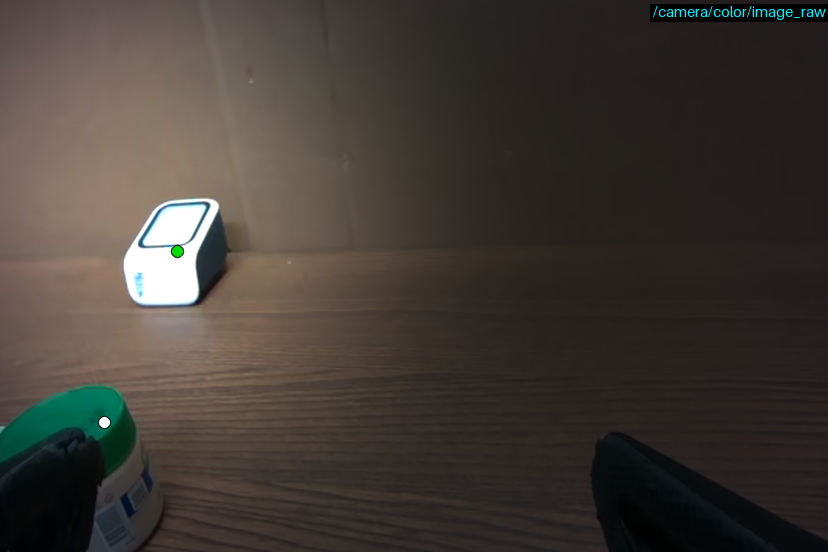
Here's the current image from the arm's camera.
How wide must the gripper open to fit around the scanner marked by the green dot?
11.7 cm.
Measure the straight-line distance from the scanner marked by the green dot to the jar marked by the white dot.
31.4 cm.
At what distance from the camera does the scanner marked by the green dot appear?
55.2 cm.
